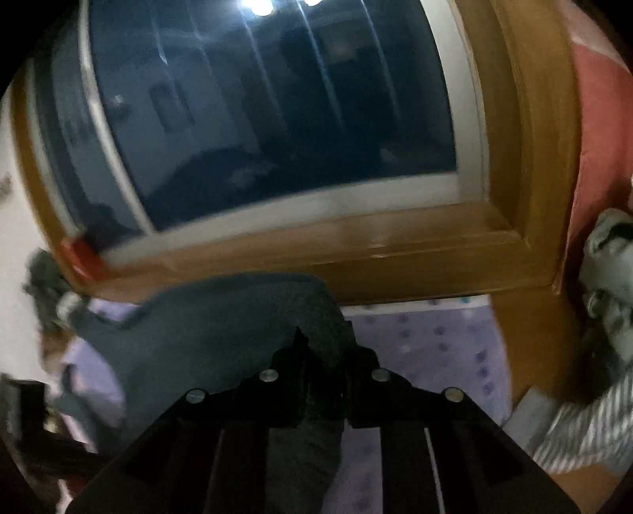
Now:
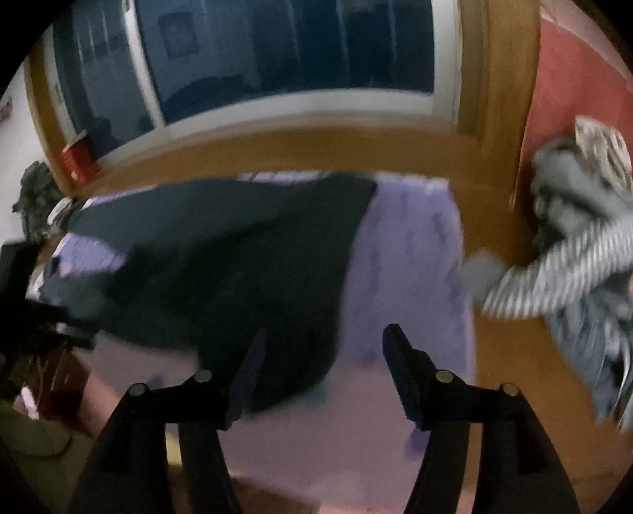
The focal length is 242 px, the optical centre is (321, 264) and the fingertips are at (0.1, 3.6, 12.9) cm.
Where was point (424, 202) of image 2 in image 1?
[464, 336]
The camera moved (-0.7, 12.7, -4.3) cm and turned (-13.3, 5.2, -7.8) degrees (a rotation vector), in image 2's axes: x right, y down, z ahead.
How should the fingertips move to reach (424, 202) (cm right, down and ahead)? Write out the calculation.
In image 1: (464, 336)
Lens distortion: too large to triangulate
Depth ≈ 29.5 cm
Right of the camera ≈ 13.8 cm
Down from the camera ≈ -8.3 cm
Offset = (right, down, depth) − fingertips = (13.8, -8.3, 29.5) − (0.1, 3.6, 12.9) = (13.7, -11.9, 16.6) cm
Between the fingers? no
